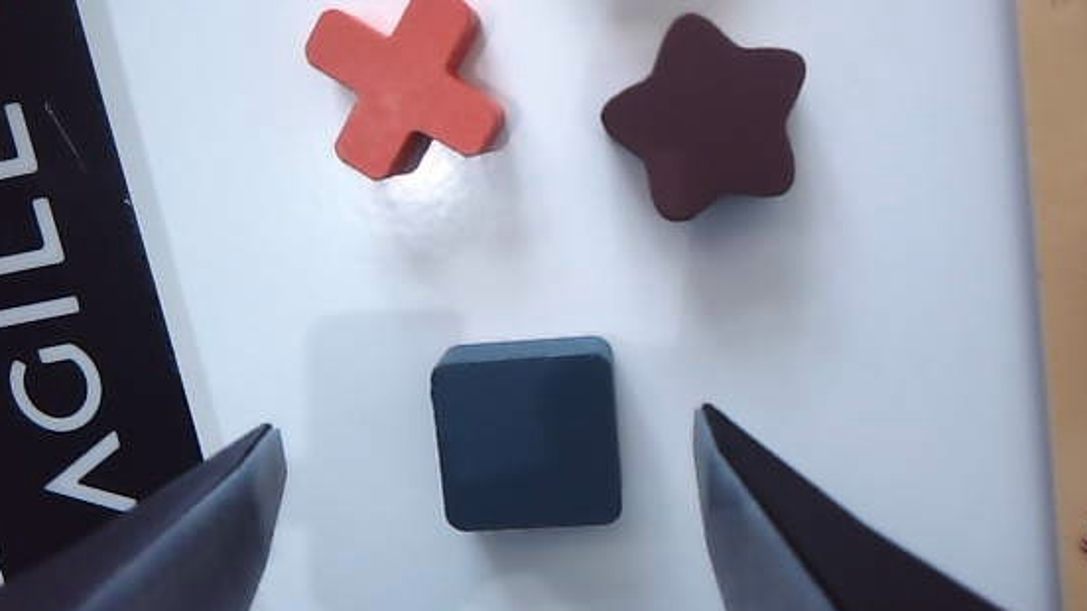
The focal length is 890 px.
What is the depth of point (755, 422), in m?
0.177
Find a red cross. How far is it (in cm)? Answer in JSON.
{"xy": [416, 101], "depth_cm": 15.8}
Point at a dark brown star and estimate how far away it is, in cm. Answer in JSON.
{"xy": [705, 121], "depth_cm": 15.4}
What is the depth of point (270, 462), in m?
0.104
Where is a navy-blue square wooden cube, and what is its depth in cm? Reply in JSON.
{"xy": [524, 410], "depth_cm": 16.4}
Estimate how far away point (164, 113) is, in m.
0.175
